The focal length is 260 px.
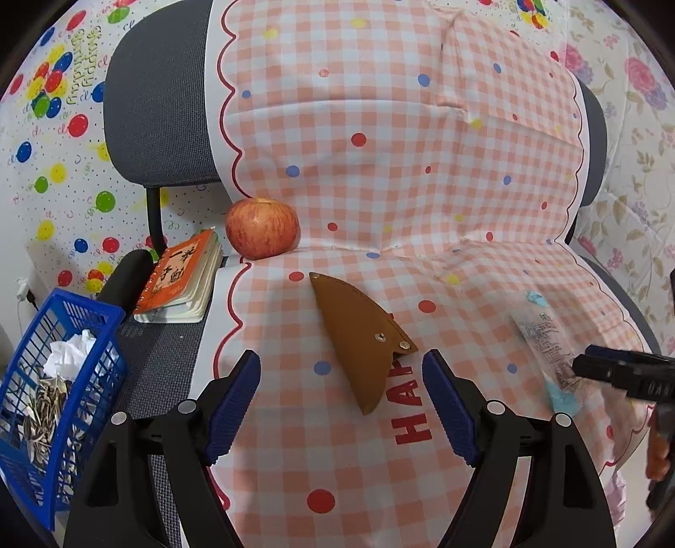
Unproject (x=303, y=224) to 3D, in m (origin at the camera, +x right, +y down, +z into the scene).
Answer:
(-0.044, -0.078, 0.317)

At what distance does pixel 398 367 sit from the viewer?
6.86 inches

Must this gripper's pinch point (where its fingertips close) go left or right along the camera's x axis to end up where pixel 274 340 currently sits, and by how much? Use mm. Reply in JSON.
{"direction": "left", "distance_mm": 50}

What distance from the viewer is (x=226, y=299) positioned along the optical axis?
0.744ft

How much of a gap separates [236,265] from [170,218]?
273mm

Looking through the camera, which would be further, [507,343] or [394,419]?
[507,343]

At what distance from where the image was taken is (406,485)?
4.47 inches

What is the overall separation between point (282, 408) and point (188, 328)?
113 mm

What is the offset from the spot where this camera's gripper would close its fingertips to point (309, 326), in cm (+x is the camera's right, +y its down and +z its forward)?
(-2.4, -0.3, 7.6)

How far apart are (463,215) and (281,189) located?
0.245 m

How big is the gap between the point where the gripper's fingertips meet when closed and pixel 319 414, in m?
0.052

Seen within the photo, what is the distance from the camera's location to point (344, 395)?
161 millimetres

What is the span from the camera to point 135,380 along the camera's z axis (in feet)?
0.495

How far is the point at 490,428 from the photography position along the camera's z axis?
6.3cm

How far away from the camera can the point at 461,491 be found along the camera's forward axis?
0.105m

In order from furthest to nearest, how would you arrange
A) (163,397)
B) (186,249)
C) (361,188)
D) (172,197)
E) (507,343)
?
(172,197)
(361,188)
(186,249)
(507,343)
(163,397)

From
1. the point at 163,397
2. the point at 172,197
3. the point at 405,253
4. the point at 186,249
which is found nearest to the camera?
the point at 163,397

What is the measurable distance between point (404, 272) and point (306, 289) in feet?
0.321

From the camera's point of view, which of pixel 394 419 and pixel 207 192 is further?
pixel 207 192

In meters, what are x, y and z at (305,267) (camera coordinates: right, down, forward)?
(-0.035, -0.020, 0.265)

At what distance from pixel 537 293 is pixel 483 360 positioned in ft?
0.514

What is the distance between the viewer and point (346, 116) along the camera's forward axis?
217 mm

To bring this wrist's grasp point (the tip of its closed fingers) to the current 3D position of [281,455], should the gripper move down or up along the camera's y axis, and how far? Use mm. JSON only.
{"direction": "down", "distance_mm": 66}

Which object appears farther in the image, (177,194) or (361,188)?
(177,194)

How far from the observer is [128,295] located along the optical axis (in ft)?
0.635

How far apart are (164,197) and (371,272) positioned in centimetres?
38.7

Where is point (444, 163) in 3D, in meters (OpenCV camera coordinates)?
(0.127, -0.150, 0.271)
